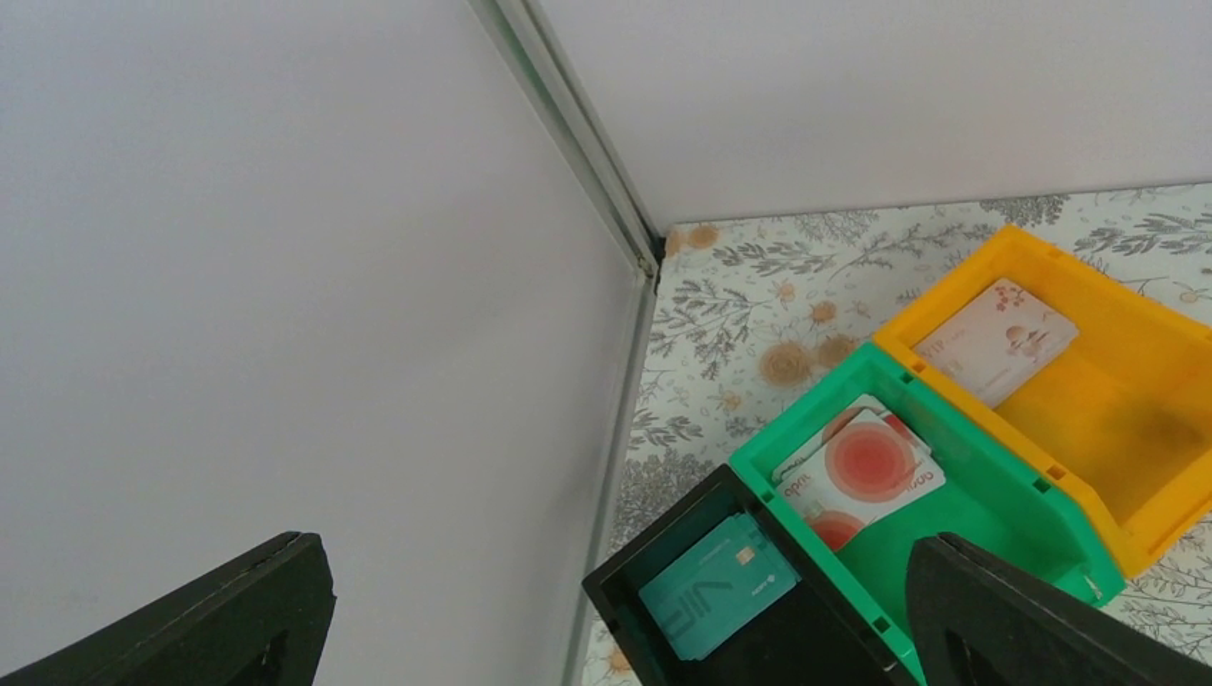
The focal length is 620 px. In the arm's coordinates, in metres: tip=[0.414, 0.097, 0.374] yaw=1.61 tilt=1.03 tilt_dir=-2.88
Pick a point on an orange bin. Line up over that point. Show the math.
Orange bin: at (1104, 422)
Going straight down, the gripper lands at: (831, 682)
Error right in the image ≈ 0.194 m
Error up in the image ≈ 0.141 m
Image right, in the arm's axes = (cos(yaw), sin(yaw)) = (cos(1.61), sin(1.61)) = (-0.039, 0.999)
Image up, in the arm's axes = (-sin(yaw), cos(yaw)) = (-0.999, -0.039)
Move = error right × image right + error up × image up = 0.194 × (-0.039, 0.999) + 0.141 × (-0.999, -0.039) = (-0.148, 0.188) m
New position = tip + move = (0.414, 0.097) + (-0.148, 0.188) = (0.266, 0.285) m
Length of the move = √((-0.148)² + 0.188²) = 0.239 m
Lined up before the move (within 0.02 m)? 0.239 ≥ 0.02, so no
